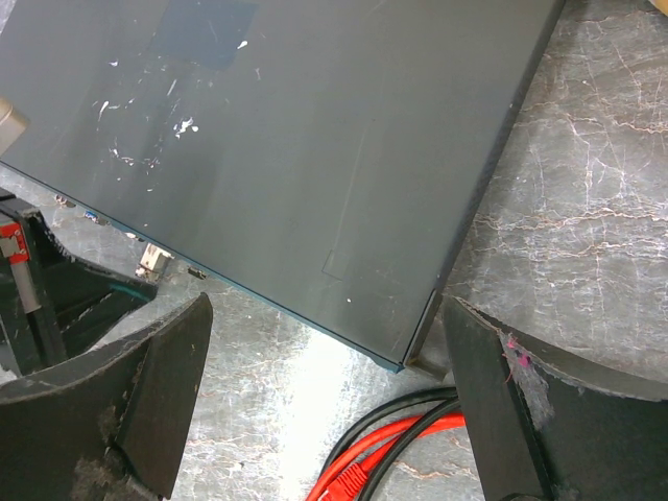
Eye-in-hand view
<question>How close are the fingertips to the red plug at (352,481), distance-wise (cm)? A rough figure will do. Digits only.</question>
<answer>13</answer>
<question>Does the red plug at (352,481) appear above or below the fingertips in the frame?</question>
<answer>below</answer>
